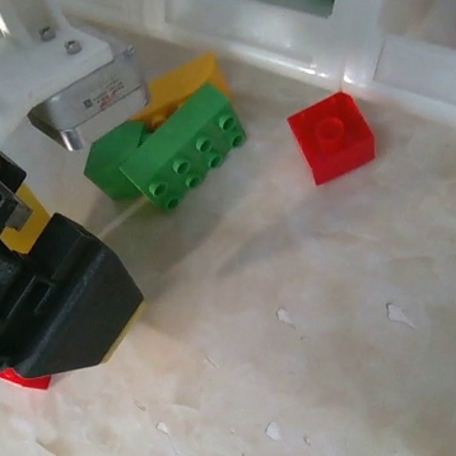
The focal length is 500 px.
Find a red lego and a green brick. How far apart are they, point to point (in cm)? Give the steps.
Red lego: at (334, 136), depth ≈ 23.6 cm
Green brick: at (198, 136), depth ≈ 25.2 cm
Offset in the image plane ≈ 6.5 cm
Depth offset = 25.2 - 23.6 = 1.6 cm
Distance = √(offset in the image plane² + depth offset²) = √(6.5² + 1.6²) = 6.7 cm
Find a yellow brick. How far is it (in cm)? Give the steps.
Location: (170, 92)
Edges: (141, 110), (221, 74)
Size in the image = √((221 - 141)² + (110 - 74)²) = 88 px
Actual size ≈ 4.6 cm
Distance = focal length × actual size / size in the image = 500 × 4.6 / 88 = 26.1 cm
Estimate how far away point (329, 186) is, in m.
0.255
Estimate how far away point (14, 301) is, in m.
0.178
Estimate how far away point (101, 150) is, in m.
0.264
